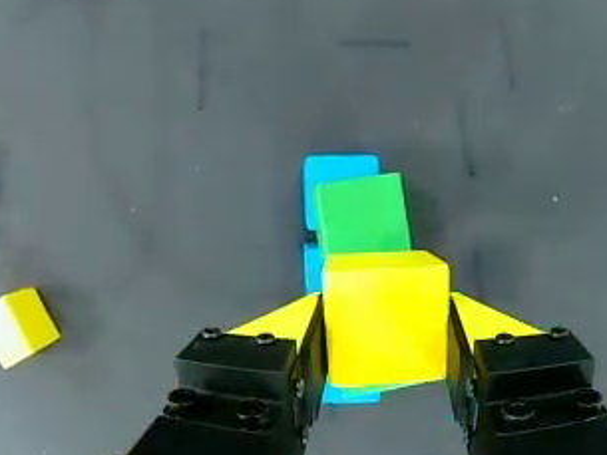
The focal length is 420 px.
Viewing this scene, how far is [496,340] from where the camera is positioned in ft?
0.258

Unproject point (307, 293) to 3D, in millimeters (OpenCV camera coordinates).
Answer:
(1, 31, 196)

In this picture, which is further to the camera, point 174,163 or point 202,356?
point 174,163

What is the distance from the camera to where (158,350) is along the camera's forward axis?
7.94 inches

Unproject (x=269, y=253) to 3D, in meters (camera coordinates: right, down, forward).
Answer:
(-0.016, 0.012, 0.199)

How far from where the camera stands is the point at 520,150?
197 mm

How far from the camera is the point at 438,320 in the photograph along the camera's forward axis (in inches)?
3.99

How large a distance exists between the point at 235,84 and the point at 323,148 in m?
0.053

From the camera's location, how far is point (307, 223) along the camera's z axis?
195 millimetres

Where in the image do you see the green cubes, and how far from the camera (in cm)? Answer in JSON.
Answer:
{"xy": [363, 213], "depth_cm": 14.0}

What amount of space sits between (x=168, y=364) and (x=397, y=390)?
0.116 metres

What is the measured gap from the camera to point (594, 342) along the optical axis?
202mm

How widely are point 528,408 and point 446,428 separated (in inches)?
6.51

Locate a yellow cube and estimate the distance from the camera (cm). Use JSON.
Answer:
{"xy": [385, 316], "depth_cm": 10.2}

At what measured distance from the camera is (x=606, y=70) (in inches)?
7.65

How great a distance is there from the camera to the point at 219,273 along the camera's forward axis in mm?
200

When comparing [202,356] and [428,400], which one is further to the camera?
[428,400]

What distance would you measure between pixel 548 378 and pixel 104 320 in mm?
202
